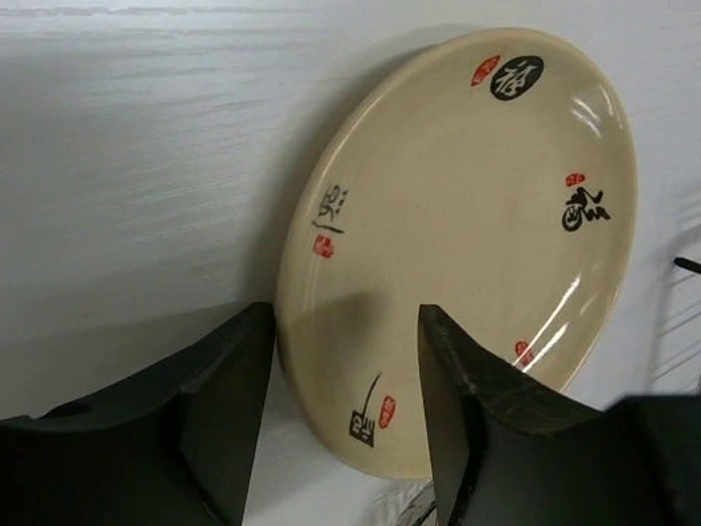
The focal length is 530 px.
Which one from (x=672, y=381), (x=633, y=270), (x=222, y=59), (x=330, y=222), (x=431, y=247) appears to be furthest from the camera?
(x=672, y=381)

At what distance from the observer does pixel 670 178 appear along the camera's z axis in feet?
0.793

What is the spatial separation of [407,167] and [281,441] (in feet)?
0.317

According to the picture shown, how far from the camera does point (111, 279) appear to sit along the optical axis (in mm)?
129

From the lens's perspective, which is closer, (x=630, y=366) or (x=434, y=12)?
(x=434, y=12)

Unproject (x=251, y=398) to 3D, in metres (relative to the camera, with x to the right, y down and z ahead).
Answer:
(-0.023, 0.032, 0.125)

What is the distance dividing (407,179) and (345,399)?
2.86 inches

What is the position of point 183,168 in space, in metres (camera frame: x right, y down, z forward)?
(-0.041, -0.023, 0.129)

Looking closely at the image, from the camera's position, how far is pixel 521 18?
167mm

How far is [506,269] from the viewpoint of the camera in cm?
19.7

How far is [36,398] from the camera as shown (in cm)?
12.9

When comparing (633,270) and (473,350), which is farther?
(633,270)

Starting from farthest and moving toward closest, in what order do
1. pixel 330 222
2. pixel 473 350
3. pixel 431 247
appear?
1. pixel 431 247
2. pixel 330 222
3. pixel 473 350

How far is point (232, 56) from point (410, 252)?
0.081 m

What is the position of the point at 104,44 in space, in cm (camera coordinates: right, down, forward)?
(-5.3, -4.7, 11.3)

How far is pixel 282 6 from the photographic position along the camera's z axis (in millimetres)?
128

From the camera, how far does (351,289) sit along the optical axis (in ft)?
0.534

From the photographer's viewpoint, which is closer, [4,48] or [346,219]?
[4,48]

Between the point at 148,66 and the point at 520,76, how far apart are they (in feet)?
0.352

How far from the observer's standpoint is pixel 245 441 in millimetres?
120

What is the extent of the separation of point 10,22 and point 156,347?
0.266 feet

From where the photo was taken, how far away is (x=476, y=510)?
0.068 m

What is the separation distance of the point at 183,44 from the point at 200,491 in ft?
0.313
